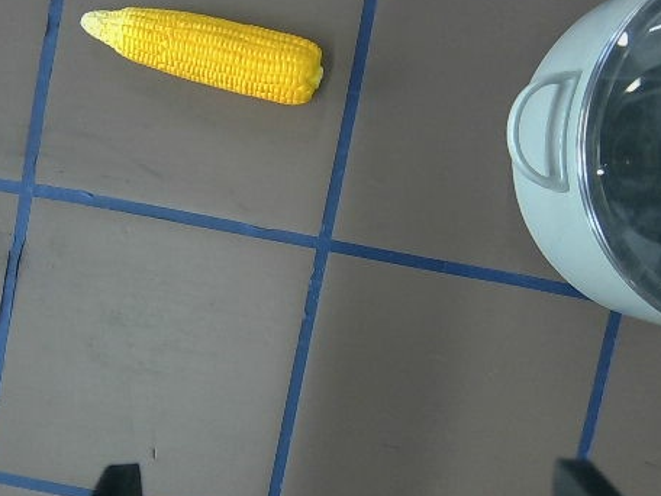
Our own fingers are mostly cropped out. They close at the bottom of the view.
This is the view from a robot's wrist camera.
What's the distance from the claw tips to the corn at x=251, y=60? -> 371 mm
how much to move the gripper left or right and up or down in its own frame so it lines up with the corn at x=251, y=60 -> left by 40 mm, up by 149 mm
